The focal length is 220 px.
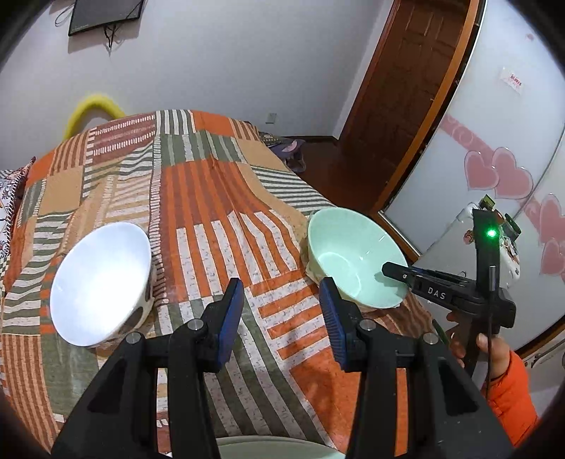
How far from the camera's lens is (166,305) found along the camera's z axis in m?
0.179

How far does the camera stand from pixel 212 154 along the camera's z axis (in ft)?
1.363

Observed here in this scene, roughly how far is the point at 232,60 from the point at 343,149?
1.432m

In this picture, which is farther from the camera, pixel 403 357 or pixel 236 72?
pixel 236 72

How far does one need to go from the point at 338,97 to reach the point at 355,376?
217.4 cm

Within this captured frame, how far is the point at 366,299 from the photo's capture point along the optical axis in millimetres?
237

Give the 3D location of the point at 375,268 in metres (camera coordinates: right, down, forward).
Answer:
(0.125, 0.054, 0.271)

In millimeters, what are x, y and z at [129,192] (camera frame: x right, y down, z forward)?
(-264, -62, 302)

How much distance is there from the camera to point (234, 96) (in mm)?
1241

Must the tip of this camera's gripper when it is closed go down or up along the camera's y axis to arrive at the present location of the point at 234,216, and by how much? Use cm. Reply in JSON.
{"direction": "up", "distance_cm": 5.0}

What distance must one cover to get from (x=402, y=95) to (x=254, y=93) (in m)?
1.206

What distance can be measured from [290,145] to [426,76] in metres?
1.293

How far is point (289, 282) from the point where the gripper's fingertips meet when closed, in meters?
0.107

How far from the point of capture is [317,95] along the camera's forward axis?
162.6cm

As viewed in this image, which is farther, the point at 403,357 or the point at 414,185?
the point at 414,185

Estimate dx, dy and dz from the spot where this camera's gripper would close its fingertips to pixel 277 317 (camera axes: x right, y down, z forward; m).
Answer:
(-0.006, 0.056, 0.077)

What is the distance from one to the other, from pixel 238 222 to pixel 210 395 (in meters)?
0.205

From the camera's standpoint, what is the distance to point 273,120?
1.596 meters

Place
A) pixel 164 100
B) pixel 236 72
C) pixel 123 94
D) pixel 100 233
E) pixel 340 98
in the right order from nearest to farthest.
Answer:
pixel 100 233 → pixel 123 94 → pixel 164 100 → pixel 236 72 → pixel 340 98

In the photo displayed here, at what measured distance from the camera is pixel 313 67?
136.0cm

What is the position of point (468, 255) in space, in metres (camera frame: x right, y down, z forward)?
(0.682, 0.098, 0.575)

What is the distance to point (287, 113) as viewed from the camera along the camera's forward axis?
1.614 m

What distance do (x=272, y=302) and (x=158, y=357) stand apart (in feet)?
0.537

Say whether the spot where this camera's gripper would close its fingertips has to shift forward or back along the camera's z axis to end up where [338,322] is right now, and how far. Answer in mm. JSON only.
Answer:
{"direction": "back", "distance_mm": 52}

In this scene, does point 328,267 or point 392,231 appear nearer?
point 328,267

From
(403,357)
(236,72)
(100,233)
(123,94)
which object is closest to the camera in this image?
(403,357)

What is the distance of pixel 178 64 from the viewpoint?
850mm
